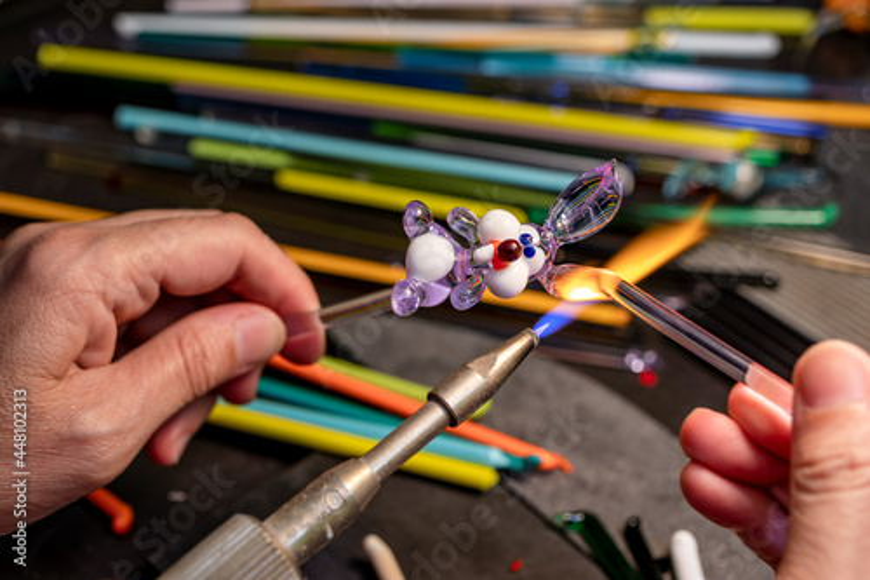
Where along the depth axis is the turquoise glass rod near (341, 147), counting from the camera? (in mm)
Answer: Around 556 millimeters.
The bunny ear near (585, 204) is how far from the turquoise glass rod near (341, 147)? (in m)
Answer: Around 0.261 meters.
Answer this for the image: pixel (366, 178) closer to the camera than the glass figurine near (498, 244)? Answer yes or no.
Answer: No.
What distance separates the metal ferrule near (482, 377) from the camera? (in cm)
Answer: Around 29.0 centimeters.
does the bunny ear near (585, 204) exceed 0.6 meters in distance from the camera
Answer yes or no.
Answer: No.
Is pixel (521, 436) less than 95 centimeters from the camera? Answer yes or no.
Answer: Yes.
